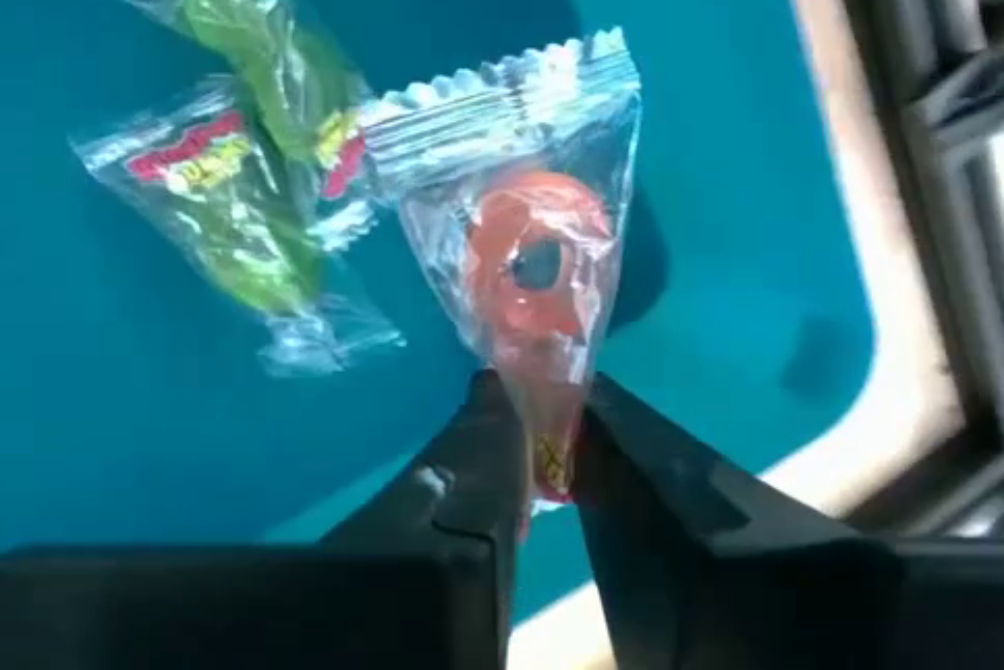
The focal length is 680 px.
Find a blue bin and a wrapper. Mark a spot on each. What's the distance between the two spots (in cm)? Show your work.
Blue bin: pixel (63, 411), depth: about 16.3 cm
Wrapper: pixel (187, 160), depth: about 14.5 cm
Offset in the image plane: about 6.9 cm
Depth offset = 16.3 - 14.5 = 1.8 cm
Distance = sqrt(offset in the image plane^2 + depth offset^2) = sqrt(6.9^2 + 1.8^2) = 7.1 cm
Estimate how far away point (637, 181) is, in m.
0.185
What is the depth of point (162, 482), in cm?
17.4
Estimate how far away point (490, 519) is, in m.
0.062
